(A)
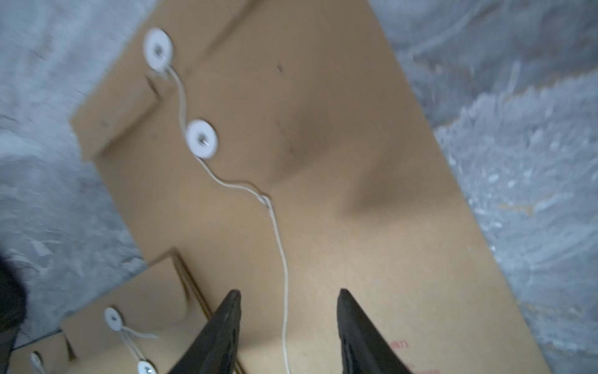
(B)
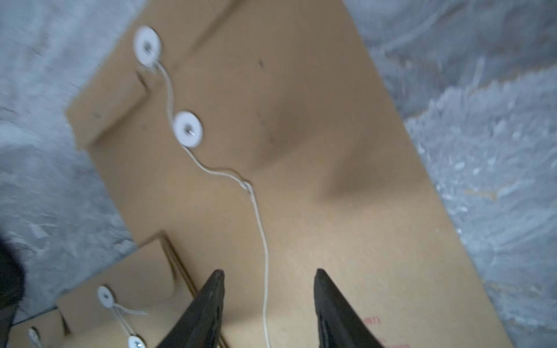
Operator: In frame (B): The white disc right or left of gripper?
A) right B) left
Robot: B) left
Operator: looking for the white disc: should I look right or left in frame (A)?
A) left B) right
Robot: A) left
